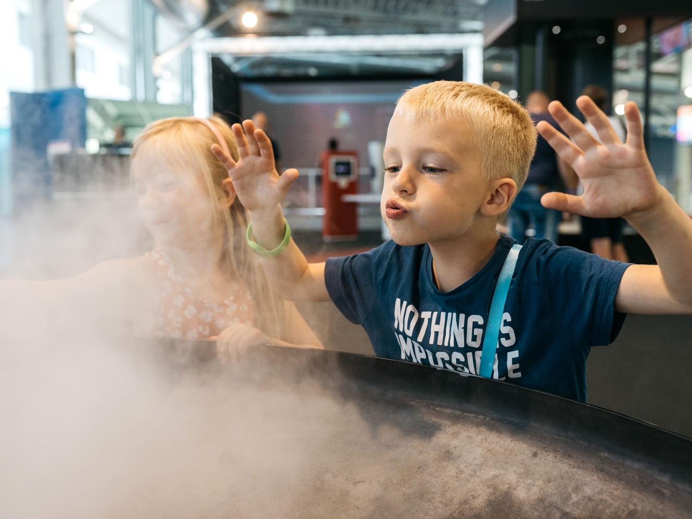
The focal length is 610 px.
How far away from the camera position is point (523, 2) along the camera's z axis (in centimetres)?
499

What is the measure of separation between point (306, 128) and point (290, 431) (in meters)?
12.2

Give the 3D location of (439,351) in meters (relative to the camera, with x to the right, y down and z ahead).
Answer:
(0.13, 0.12, 0.83)

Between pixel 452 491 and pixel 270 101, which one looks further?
pixel 270 101

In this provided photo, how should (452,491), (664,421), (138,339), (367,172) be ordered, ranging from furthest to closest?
(367,172), (664,421), (138,339), (452,491)

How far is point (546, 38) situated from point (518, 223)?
2277 mm

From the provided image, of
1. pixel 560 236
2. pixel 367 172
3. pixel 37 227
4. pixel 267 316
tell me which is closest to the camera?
pixel 267 316

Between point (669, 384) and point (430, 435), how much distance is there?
5.65 feet

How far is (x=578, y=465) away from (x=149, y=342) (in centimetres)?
54

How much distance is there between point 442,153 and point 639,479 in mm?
404

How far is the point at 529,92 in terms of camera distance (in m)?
5.66

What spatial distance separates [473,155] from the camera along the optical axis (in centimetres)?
77

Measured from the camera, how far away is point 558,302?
0.77 meters

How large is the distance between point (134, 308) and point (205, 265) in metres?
0.15

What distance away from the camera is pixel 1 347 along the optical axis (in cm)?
80

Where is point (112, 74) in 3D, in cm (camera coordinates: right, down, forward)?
(-335, -264, 872)

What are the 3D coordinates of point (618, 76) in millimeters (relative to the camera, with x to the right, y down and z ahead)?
(2685, -1807, 6125)

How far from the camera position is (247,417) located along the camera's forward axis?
2.35ft

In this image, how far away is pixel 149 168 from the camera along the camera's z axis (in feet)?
3.31

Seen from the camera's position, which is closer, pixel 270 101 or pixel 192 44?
pixel 192 44

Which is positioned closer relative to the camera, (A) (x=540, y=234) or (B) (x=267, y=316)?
(B) (x=267, y=316)

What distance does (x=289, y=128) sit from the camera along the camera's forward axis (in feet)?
41.2

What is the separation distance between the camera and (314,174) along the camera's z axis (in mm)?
10085
